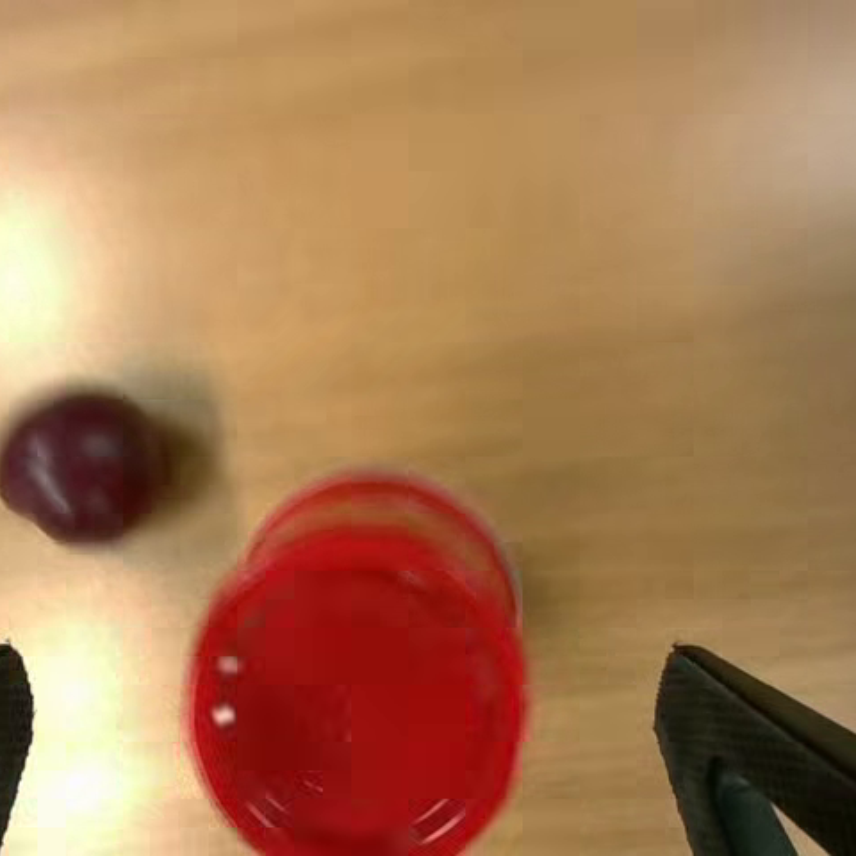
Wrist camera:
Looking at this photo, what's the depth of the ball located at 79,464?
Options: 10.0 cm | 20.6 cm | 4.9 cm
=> 20.6 cm
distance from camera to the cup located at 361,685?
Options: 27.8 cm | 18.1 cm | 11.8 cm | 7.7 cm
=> 11.8 cm
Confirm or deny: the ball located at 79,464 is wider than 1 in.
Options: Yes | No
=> Yes
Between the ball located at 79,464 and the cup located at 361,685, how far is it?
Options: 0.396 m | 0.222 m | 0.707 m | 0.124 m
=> 0.124 m
